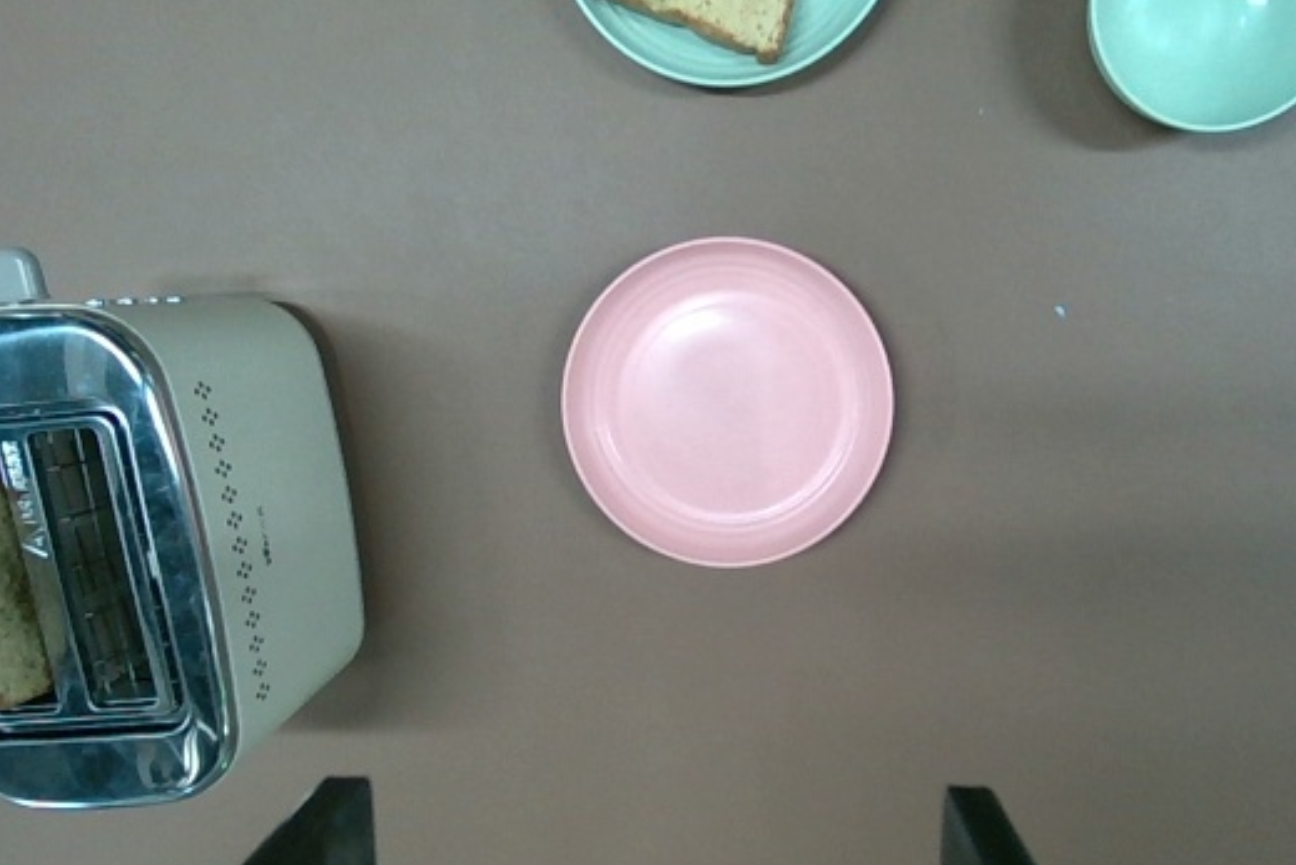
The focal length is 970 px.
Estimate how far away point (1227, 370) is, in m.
0.577
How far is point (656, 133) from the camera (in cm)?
57.0
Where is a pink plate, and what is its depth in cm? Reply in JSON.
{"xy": [726, 377], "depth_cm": 59.4}
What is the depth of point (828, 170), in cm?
56.9
